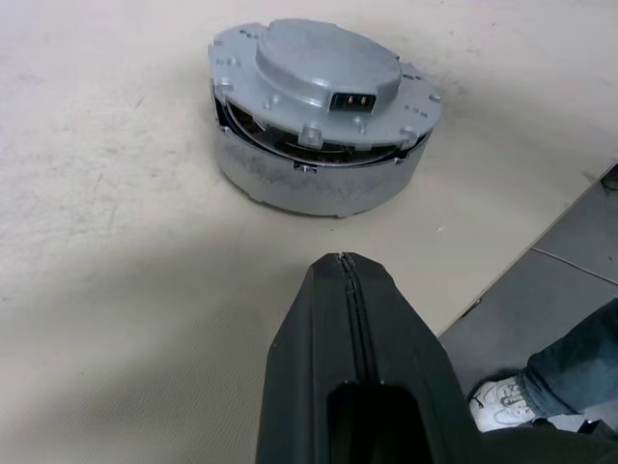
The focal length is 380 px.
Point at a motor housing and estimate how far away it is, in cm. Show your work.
Position in the image: (309, 185)
Edges: (216, 117), (438, 117)
Span in the image = 438 − 216 = 222 px
Real span ≈ 8.4 cm
Distance from the camera = focal length × real span / span in the image = 380 × 8.4 / 222 = 14.4 cm
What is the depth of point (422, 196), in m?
0.172
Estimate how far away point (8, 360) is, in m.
0.110
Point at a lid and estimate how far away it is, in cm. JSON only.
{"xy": [324, 69], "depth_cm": 13.1}
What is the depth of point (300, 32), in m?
0.146
